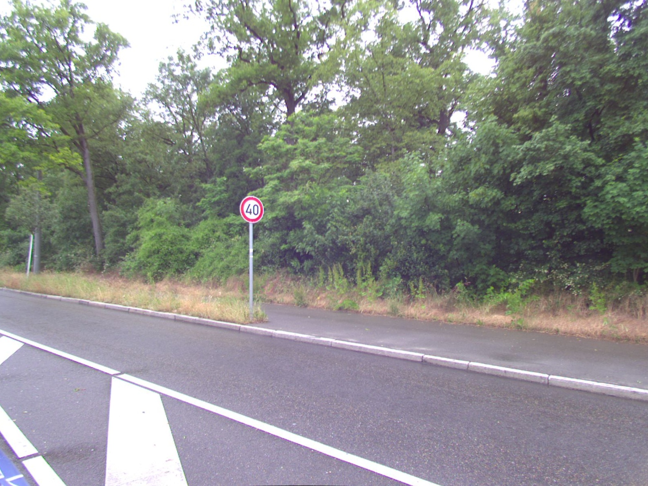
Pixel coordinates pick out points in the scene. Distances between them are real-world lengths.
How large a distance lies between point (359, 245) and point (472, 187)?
4.14 meters

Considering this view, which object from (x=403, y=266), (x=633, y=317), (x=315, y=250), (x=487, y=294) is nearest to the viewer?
(x=633, y=317)

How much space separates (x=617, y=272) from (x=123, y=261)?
75.1 ft

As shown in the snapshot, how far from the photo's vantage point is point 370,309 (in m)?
11.8

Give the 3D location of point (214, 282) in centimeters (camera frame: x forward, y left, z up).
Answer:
(1797, 497, -175)

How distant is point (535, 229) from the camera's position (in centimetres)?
1086

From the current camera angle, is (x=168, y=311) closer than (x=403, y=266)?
Yes

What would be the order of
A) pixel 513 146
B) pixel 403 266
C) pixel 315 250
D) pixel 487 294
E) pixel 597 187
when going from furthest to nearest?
pixel 315 250, pixel 403 266, pixel 487 294, pixel 513 146, pixel 597 187

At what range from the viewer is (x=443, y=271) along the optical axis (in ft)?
41.2

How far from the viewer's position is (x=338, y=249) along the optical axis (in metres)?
15.2

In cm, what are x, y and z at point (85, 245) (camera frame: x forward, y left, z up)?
(3021, 1844, -20)

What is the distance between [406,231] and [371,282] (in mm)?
2191

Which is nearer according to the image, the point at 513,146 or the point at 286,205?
the point at 513,146

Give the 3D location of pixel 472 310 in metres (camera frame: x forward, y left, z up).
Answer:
(11.29, -4.05, -1.80)

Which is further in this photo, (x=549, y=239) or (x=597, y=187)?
(x=549, y=239)

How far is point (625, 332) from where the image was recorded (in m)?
8.33

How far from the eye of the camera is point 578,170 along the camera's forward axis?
983 centimetres

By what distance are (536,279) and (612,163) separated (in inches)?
132

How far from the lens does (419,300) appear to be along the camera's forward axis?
12.8 metres

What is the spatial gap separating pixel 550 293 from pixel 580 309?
1055 mm

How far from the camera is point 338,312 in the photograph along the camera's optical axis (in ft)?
39.6

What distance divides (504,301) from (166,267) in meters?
15.9

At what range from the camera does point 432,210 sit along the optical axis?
41.7 ft
